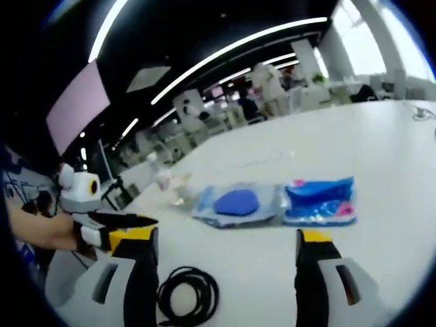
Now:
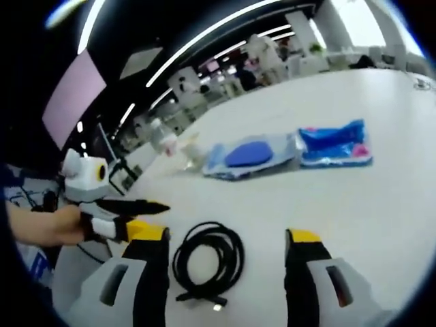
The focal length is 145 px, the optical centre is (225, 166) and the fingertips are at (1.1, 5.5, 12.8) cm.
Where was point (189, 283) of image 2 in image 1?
[170, 313]
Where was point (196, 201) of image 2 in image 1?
[183, 242]
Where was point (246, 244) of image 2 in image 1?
[222, 288]
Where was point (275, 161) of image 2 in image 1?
[259, 215]
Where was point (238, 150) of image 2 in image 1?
[227, 196]
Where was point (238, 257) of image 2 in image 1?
[213, 299]
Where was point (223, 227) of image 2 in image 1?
[204, 273]
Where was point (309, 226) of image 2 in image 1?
[287, 279]
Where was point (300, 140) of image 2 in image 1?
[285, 197]
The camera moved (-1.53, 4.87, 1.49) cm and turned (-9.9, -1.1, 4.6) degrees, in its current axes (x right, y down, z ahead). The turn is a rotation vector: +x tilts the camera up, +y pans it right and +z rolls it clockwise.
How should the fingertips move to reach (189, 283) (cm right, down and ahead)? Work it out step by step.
In image 1: (170, 313)
Lens distortion: too large to triangulate
Depth by eye ~ 13.7 cm
Right of the camera ~ -4.7 cm
Down from the camera ~ 15.2 cm
Offset = (right, down, depth) - fingertips = (-4.7, 15.2, 13.7) - (1.1, 5.5, 12.8) = (-5.8, 9.7, 0.9) cm
If I closed now, would that point be between the fingertips? no
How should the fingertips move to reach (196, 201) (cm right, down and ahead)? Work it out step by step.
In image 1: (183, 242)
Lens distortion: too large to triangulate
Depth by eye ~ 28.4 cm
Right of the camera ~ -5.8 cm
Down from the camera ~ 7.2 cm
Offset = (right, down, depth) - fingertips = (-5.8, 7.2, 28.4) - (1.1, 5.5, 12.8) = (-6.9, 1.7, 15.6) cm
If I closed now, would that point be between the fingertips? no
